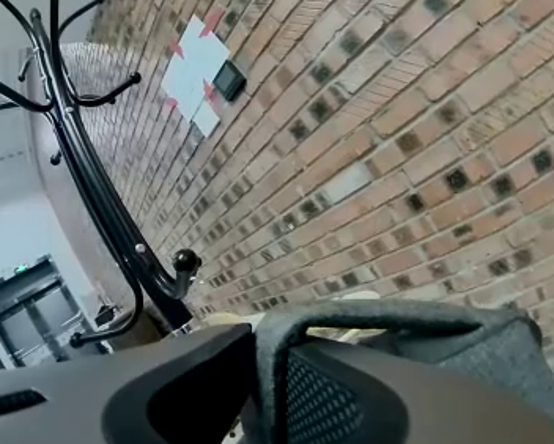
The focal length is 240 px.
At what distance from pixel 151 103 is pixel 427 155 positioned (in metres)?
0.95

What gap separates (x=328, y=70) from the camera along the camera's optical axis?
1.497ft

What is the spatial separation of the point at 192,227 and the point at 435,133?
91.1cm

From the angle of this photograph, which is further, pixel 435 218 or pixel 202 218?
pixel 202 218

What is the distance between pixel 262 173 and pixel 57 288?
519.5 centimetres

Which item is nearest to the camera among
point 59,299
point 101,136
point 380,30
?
point 380,30

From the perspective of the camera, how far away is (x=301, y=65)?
478mm

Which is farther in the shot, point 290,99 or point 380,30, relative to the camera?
point 290,99

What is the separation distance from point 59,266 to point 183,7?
5.07 m

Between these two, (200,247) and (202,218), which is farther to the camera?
(200,247)

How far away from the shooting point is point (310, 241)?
0.68 meters

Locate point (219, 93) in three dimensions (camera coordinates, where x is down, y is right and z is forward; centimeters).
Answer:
(-37.5, -16.7, 62.6)

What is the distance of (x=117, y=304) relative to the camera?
111.62 inches

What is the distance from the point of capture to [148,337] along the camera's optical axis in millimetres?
1717

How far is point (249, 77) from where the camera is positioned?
559 mm

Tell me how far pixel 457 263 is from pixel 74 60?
2.16 m

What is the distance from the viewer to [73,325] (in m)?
3.47

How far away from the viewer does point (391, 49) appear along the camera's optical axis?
375 millimetres

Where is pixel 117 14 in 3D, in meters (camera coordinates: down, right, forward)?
(-0.907, -0.700, 0.699)

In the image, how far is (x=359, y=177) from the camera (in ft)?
1.73

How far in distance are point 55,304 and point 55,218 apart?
1693mm

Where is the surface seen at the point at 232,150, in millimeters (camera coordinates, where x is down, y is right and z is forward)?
(-217, -136, 691)

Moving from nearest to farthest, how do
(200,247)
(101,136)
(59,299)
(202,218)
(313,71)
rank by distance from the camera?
(313,71) < (202,218) < (200,247) < (101,136) < (59,299)
